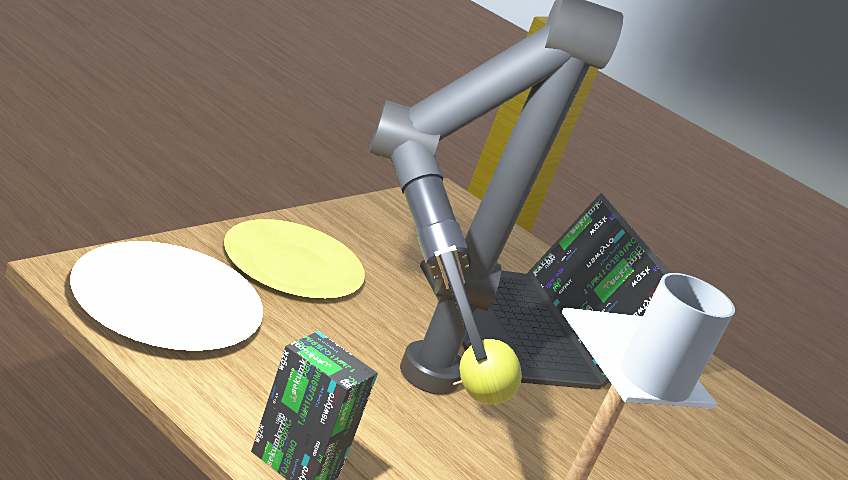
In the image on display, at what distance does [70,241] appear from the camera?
290.7 cm

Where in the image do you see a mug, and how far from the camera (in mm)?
(676, 337), 1090 mm

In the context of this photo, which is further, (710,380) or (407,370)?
(710,380)

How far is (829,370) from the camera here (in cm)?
373.5

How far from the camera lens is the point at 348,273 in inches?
69.42

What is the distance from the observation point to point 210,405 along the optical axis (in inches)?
54.49

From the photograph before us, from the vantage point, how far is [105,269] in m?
1.549

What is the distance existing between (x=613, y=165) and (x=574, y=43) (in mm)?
3635

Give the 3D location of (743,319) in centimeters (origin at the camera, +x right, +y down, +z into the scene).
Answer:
(111.1, 27.6, 386.8)

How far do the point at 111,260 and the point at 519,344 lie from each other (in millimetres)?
630

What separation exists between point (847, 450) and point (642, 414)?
382 mm

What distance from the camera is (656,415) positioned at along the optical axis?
5.629 ft

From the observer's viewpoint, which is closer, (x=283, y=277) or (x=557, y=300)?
(x=283, y=277)

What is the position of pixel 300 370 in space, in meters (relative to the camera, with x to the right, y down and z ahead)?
(-0.140, 0.148, 1.260)

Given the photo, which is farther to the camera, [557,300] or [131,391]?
[557,300]

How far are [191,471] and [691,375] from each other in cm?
144.6

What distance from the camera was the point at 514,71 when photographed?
128.9 centimetres

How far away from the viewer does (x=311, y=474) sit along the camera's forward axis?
1285 millimetres
